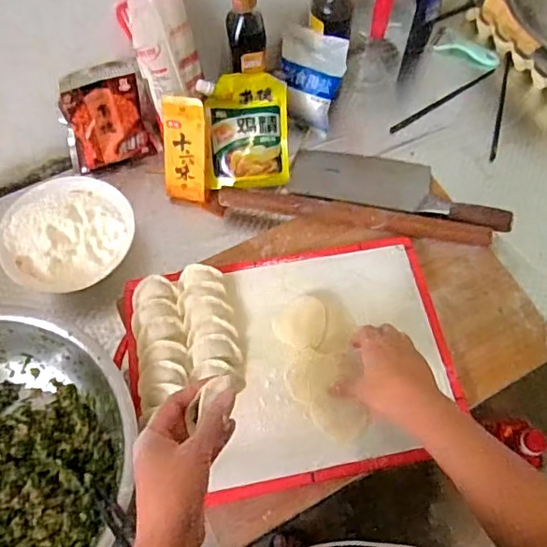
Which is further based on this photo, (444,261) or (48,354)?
(444,261)

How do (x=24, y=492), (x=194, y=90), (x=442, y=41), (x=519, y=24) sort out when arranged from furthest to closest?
(x=442, y=41)
(x=519, y=24)
(x=194, y=90)
(x=24, y=492)

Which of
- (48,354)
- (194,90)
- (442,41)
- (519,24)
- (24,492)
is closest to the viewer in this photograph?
(24,492)

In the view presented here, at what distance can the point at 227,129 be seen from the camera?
0.768 m

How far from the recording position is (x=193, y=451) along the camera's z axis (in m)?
0.440

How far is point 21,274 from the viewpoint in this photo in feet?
2.303

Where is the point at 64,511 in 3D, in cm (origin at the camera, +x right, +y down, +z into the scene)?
(-21.8, 24.7, 57.8)

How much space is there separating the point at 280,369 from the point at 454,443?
0.237 metres

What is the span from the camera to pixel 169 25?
661 millimetres

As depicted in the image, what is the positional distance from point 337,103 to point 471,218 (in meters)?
0.315

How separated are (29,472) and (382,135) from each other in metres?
0.675

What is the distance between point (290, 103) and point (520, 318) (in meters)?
0.459

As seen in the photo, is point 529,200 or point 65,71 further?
point 529,200

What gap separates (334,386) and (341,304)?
11.0 centimetres

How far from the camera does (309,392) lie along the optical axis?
633mm

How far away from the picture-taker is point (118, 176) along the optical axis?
81.6 centimetres

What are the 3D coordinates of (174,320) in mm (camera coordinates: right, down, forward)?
(-121, 56, 662)

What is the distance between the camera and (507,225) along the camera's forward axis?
0.716 m

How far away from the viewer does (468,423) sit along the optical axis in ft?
1.528

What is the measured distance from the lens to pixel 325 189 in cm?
79.1

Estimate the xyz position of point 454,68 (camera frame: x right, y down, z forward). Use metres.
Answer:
(0.315, -0.355, 0.908)

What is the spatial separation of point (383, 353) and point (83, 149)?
0.527m

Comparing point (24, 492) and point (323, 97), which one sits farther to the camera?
point (323, 97)
